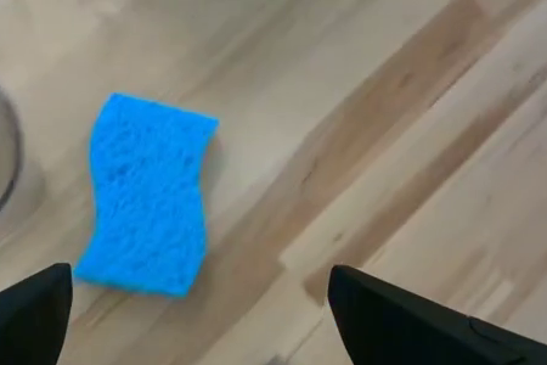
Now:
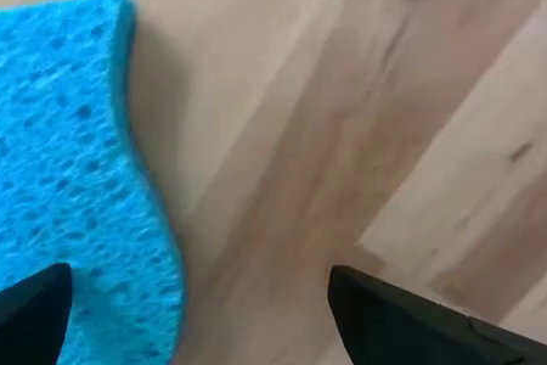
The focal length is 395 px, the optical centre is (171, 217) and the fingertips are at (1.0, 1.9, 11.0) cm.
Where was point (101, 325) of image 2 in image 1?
[162, 261]
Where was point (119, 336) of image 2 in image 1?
[169, 269]
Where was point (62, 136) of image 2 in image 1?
[174, 168]
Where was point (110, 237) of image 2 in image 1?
[181, 219]
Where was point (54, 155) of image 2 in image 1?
[167, 174]
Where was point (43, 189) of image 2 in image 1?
[156, 187]
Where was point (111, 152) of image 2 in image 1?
[193, 182]
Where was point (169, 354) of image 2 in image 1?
[190, 284]
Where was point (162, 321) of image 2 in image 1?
[192, 266]
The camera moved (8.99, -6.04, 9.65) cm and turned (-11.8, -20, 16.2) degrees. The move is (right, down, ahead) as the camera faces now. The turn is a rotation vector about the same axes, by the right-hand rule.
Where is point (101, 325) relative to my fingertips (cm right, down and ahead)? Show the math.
Match in image 1: (162, 261)
Lens distortion: small
Without the rotation = (162, 261) rotated by (11.8, 20, -16.2) degrees = (305, 160)
Parallax in x = 305 - 101 = 204 px
Pixels from centre = 305 - 171 = 134 px
Depth = (focal length * move right - pixels from centre * move ahead) / parallax = (395 * 8.99 - 134 * 9.65) / 204 = (3551.05 - 1293.1) / 204 = 2257.95 / 204 = 11.1 cm
Right of the camera = (x - centre x) * depth / focal length = (101 - 171) * 11.1 / 395 = -2.0 cm
Down from the camera = (y - centre y) * depth / focal length = (325 - 217) * 11.1 / 395 = 3.0 cm
From the fingertips = (right, down, depth) - fingertips = (-2.0, 3.0, 11.1) - (1.0, 1.9, 11.0) = (-3.0, 1.1, 0.1) cm
Between the fingers? maybe
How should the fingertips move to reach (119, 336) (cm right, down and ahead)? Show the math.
Match in image 1: (169, 269)
Lens distortion: small
Without the rotation = (169, 269) rotated by (11.8, 20, -16.2) degrees = (315, 166)
Parallax in x = 315 - 119 = 196 px
Pixels from centre = 315 - 171 = 144 px
Depth = (focal length * move right - pixels from centre * move ahead) / parallax = (395 * 8.99 - 144 * 9.65) / 196 = (3551.05 - 1389.6) / 196 = 2161.45 / 196 = 11.0 cm
Right of the camera = (x - centre x) * depth / focal length = (119 - 171) * 11.0 / 395 = -1.4 cm
Down from the camera = (y - centre y) * depth / focal length = (336 - 217) * 11.0 / 395 = 3.3 cm
From the fingertips = (right, down, depth) - fingertips = (-1.4, 3.3, 11.0) - (1.0, 1.9, 11.0) = (-2.4, 1.4, 0.0) cm
Between the fingers? maybe
